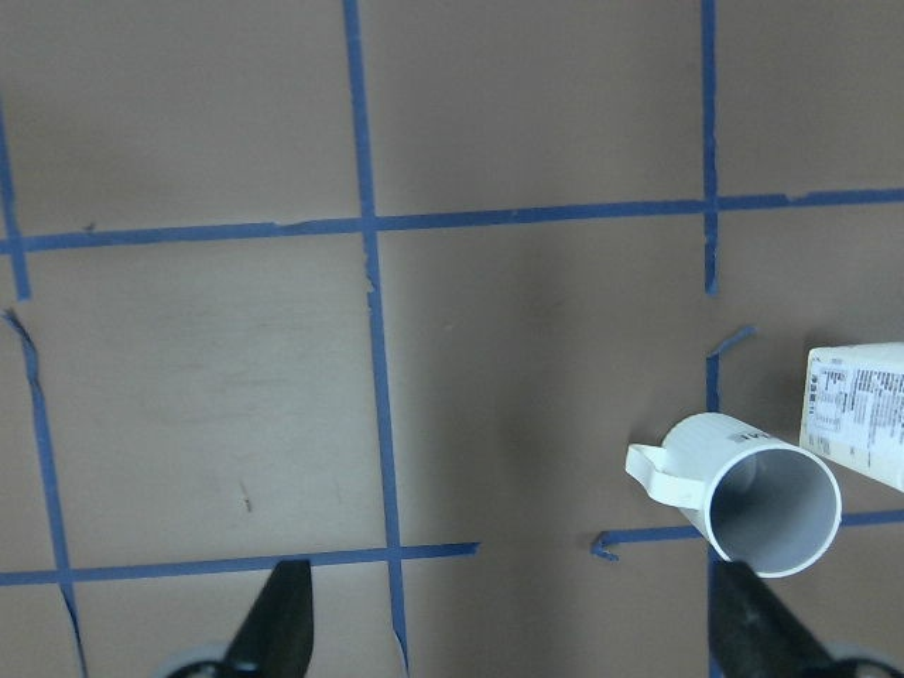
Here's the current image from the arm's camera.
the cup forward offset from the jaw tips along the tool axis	29.9 cm.
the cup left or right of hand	Right.
